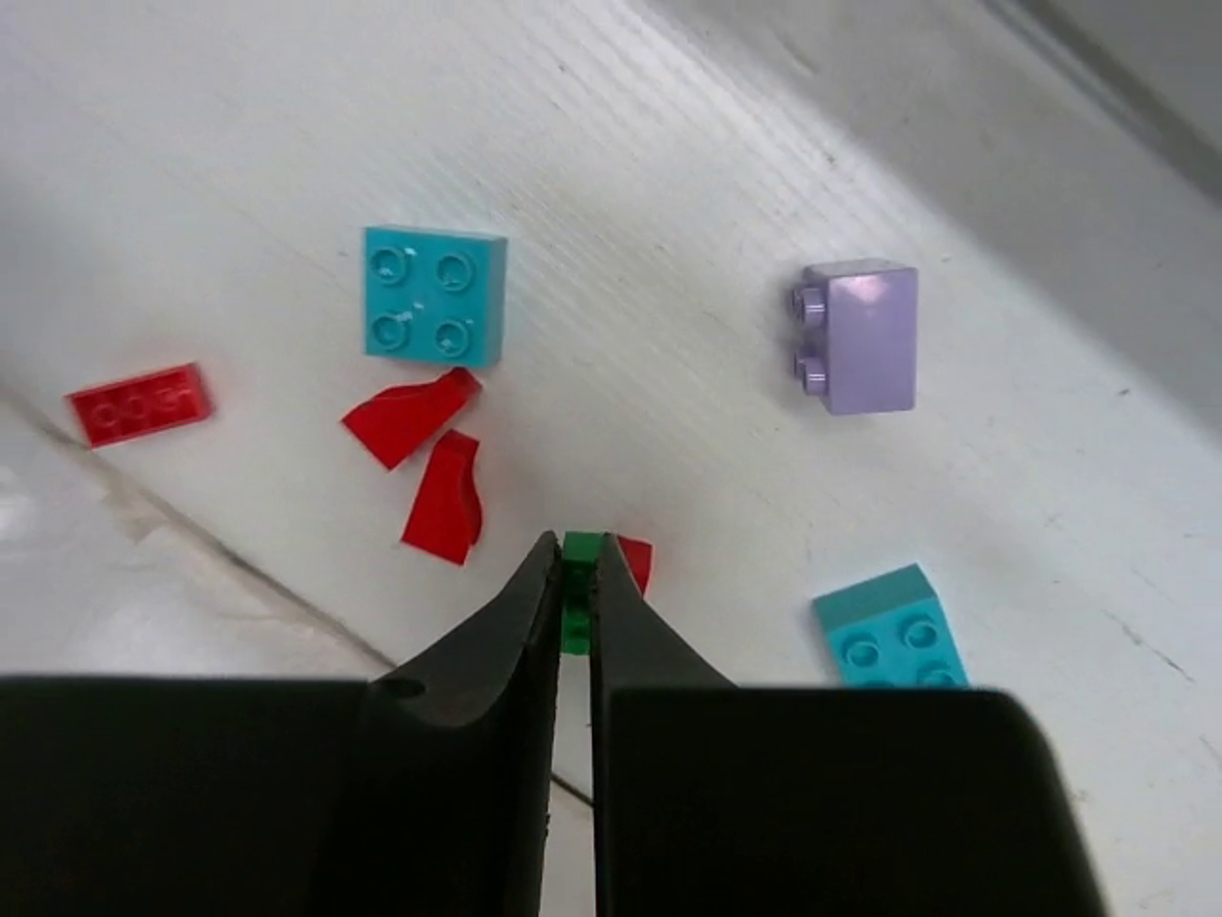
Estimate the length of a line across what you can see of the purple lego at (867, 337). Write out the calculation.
Real span ~ 2.4 cm
Endpoints: (804, 337), (915, 337)
Apparent span = 915 - 804 = 111 px
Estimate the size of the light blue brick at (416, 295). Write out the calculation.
Real span ~ 3.4 cm
Endpoints: (366, 293), (503, 300)
Apparent span = sqrt((503 - 366)**2 + (300 - 293)**2) = 137 px
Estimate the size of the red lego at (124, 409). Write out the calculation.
Real span ~ 3.4 cm
Endpoints: (79, 421), (205, 389)
Apparent span = sqrt((205 - 79)**2 + (421 - 389)**2) = 130 px
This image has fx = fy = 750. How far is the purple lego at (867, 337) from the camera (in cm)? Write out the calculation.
Depth = focal length * real span / apparent span = 750 * 2.4 / 111 = 16.2 cm
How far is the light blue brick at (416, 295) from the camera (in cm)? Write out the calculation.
Depth = focal length * real span / apparent span = 750 * 3.4 / 137 = 18.6 cm
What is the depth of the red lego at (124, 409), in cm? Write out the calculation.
Depth = focal length * real span / apparent span = 750 * 3.4 / 130 = 19.6 cm
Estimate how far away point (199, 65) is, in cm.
18.8
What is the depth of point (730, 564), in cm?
22.1
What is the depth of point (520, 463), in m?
0.22
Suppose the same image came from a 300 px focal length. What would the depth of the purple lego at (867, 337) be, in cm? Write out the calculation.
Depth = focal length * real span / apparent span = 300 * 2.4 / 111 = 6.5 cm
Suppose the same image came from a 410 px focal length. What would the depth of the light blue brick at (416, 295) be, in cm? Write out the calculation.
Depth = focal length * real span / apparent span = 410 * 3.4 / 137 = 10.2 cm
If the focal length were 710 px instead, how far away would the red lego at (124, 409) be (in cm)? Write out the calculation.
Depth = focal length * real span / apparent span = 710 * 3.4 / 130 = 18.6 cm
